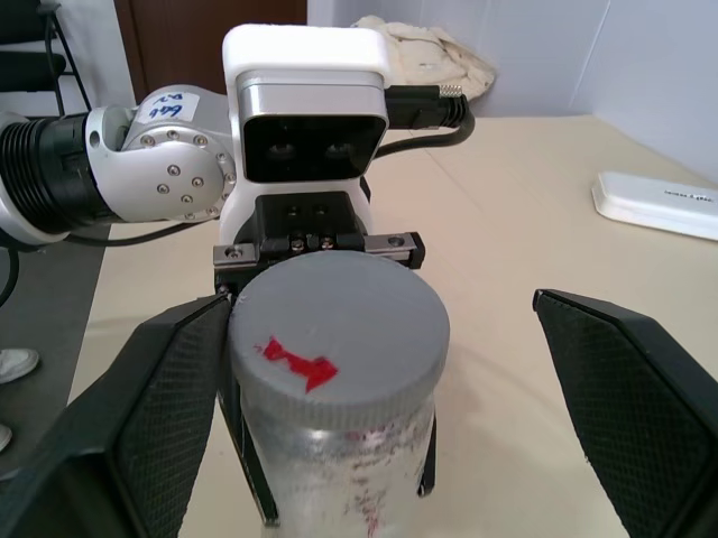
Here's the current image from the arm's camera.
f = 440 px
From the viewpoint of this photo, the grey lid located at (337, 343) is 9 cm away.
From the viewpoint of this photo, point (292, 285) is 10 cm away.
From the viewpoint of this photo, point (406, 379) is 8 cm away.
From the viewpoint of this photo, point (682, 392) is 6 cm away.
